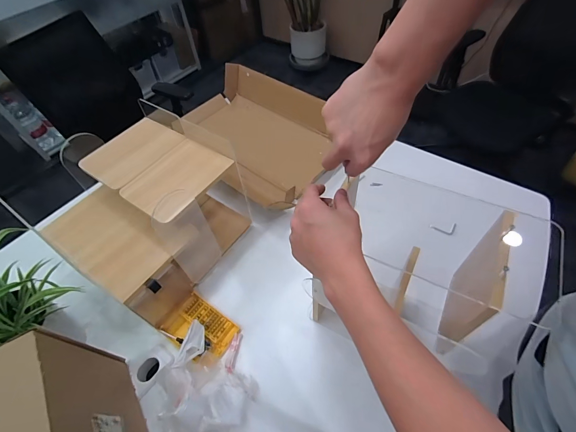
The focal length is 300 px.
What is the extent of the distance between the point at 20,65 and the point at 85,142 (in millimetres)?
431

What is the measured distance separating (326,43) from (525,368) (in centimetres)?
266.7

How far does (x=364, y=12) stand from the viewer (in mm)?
2291

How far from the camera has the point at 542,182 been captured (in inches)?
58.94

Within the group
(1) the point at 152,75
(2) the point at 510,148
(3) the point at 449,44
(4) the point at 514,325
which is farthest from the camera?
(1) the point at 152,75

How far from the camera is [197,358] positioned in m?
0.638

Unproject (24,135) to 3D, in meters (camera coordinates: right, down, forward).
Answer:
(-1.762, -0.539, 2.038)

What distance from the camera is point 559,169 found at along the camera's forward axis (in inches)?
58.44

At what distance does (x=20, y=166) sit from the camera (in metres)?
2.045

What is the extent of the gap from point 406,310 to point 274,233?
37.1 centimetres

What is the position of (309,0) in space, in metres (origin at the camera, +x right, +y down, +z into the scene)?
(0.155, -1.579, 2.236)

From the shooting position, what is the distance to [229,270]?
76.6 cm

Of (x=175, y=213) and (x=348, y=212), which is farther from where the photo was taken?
(x=175, y=213)

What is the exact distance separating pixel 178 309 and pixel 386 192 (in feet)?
2.118

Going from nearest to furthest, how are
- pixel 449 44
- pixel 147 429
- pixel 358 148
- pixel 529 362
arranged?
pixel 449 44, pixel 358 148, pixel 529 362, pixel 147 429

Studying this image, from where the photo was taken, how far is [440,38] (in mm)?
272

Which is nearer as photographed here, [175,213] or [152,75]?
[175,213]

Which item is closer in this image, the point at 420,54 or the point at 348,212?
the point at 420,54

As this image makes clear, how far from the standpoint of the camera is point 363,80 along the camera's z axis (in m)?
0.315

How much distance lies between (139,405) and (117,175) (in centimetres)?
46.9

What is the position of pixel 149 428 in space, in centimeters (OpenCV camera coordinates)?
(-26.6, 40.7, 58.4)

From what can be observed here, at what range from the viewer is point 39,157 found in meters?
2.124

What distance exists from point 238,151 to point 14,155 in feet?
5.994
